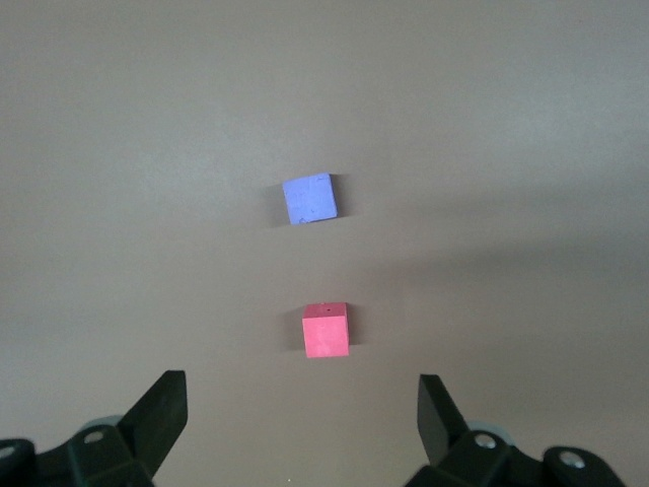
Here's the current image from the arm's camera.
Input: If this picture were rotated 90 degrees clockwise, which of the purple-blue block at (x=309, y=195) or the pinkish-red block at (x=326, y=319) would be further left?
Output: the pinkish-red block
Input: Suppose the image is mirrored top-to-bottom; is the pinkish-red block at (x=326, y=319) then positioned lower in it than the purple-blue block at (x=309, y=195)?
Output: no
